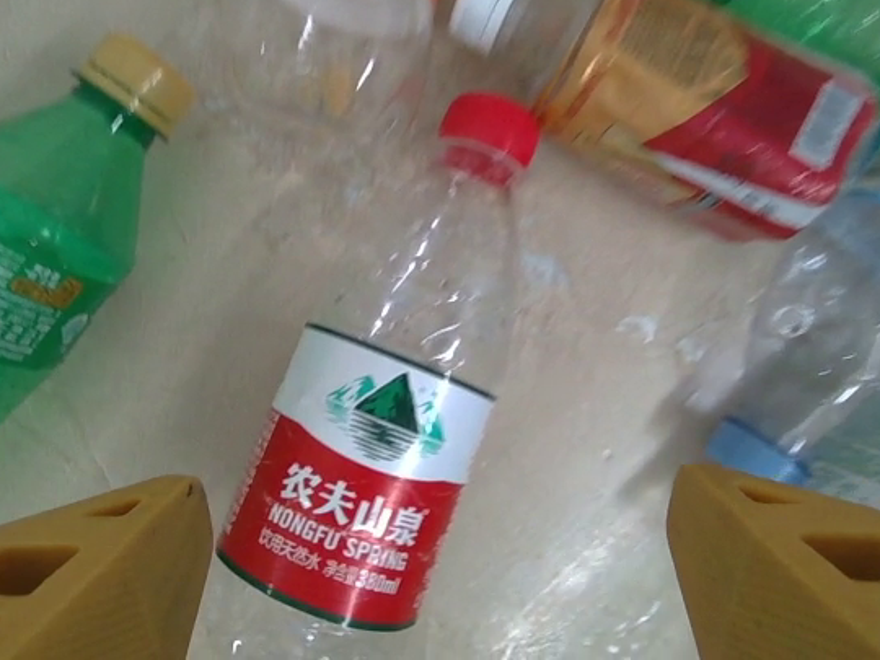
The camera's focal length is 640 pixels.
Q: To centre the green bottle at pixel (12,287) by trimming the frame, which side should I trim, left or right?
A: right
Q: If the image is cropped to the columns between its right edge and the green bottle at pixel (12,287)'s center, is the red-label bottle at pixel (378,473)'s center inside the crop?
A: yes
